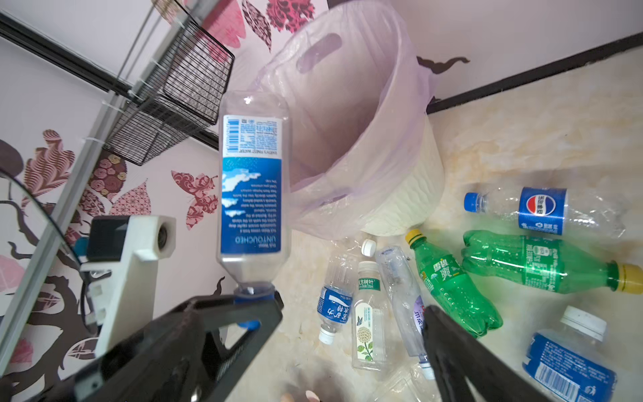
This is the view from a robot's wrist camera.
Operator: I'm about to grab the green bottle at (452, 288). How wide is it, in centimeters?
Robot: About 5.7 cm.
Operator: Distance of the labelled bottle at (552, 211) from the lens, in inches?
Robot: About 11.1 in.
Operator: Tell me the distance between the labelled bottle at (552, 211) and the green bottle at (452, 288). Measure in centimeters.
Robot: About 15.2 cm.
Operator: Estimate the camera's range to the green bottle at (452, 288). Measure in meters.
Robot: About 0.322 m.
